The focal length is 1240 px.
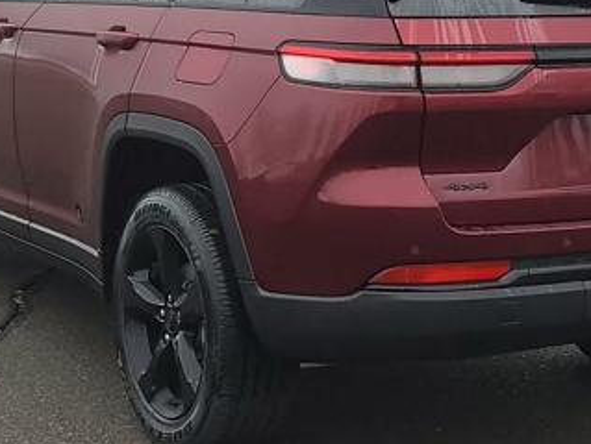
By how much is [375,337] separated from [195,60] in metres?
0.95

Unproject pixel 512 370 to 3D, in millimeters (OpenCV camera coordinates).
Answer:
(775, 533, 4454)

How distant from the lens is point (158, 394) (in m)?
3.82

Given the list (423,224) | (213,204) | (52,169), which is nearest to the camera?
(423,224)

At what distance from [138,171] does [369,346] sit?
1.13m

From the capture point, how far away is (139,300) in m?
3.81

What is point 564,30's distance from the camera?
121 inches

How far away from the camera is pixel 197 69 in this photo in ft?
11.3

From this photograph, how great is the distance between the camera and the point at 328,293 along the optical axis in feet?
10.3

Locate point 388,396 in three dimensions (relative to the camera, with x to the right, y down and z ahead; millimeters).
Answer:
(312, 586, 4203)

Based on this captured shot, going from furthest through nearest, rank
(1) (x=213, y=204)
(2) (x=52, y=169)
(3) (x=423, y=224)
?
1. (2) (x=52, y=169)
2. (1) (x=213, y=204)
3. (3) (x=423, y=224)

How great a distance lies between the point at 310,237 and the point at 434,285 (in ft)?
1.08

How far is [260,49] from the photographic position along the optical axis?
321cm

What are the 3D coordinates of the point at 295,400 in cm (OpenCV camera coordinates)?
(0, 54, 383)

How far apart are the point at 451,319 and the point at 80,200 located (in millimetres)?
1583

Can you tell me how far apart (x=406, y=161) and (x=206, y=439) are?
42.3 inches

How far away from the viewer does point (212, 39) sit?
3419 mm

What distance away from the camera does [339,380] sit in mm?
4373

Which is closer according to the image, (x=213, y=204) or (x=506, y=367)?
(x=213, y=204)

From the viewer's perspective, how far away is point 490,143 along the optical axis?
3015 millimetres

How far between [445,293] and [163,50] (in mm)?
1164

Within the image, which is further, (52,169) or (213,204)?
(52,169)

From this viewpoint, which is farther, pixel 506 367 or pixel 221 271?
pixel 506 367
